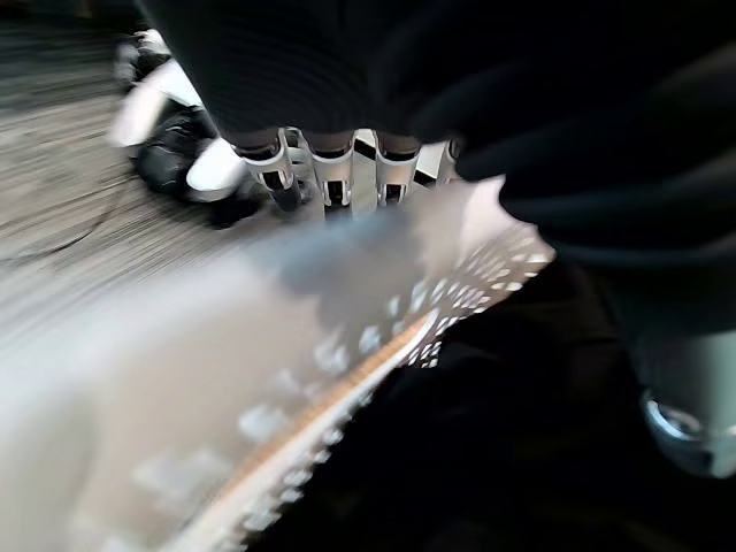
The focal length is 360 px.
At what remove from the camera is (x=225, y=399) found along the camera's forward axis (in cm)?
9.4

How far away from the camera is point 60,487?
7.6 centimetres

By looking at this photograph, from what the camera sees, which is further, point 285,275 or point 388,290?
point 285,275

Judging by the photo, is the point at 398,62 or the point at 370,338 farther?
the point at 370,338

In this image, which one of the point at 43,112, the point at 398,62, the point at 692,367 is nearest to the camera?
the point at 398,62

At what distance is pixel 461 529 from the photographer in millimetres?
105

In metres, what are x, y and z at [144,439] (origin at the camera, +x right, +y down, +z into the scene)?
(-0.054, 0.033, 0.084)

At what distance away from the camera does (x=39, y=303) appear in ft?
2.044

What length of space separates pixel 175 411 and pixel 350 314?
2.72 inches

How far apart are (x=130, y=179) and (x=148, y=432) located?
3.184 feet

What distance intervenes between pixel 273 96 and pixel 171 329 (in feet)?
0.345

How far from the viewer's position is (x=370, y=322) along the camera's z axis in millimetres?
137

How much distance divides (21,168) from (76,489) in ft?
3.483

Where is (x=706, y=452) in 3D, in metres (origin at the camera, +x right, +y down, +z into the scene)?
(0.077, 0.036, 0.083)

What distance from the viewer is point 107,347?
0.423ft

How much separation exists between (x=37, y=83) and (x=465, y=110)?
1405 mm

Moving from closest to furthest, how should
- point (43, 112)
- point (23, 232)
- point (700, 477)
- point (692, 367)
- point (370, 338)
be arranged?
point (692, 367) → point (700, 477) → point (370, 338) → point (23, 232) → point (43, 112)

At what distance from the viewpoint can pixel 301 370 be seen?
0.444ft

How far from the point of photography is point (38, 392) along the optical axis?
0.084 metres

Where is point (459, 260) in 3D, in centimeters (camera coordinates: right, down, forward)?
(2.6, -1.1, 11.1)

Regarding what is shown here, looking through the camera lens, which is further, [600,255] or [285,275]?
[285,275]

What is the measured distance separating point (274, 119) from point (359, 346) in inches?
3.45

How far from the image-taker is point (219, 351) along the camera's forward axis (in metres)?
0.132
